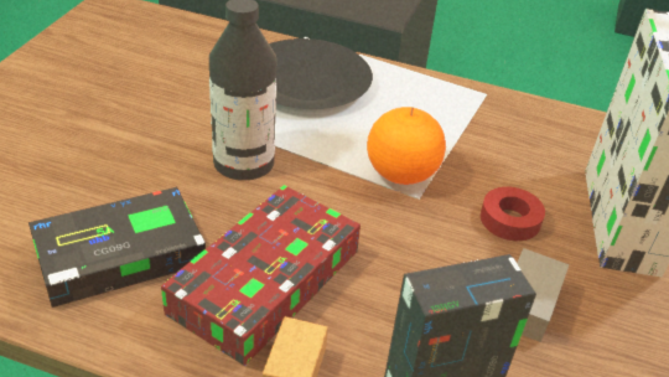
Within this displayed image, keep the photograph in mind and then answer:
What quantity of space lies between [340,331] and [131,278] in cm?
19.4

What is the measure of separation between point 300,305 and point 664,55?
0.388 metres

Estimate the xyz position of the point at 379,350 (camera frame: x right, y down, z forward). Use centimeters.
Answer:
(3.9, 14.0, 65.5)

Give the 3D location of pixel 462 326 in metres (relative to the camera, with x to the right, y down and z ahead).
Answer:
(0.085, 0.092, 0.504)

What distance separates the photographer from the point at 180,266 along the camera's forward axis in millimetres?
703

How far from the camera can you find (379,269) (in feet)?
2.392

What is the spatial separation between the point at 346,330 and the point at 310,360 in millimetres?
72

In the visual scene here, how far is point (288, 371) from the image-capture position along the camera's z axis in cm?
59.5

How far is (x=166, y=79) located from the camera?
952 mm

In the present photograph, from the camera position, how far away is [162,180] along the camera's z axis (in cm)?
80.6

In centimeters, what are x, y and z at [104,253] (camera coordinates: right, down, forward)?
(-20.5, 5.8, 67.9)

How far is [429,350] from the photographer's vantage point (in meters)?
0.510

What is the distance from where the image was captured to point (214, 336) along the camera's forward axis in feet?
2.082

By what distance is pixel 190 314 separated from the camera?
640 millimetres

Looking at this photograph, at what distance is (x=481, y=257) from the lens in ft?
2.466

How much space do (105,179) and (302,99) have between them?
0.847ft
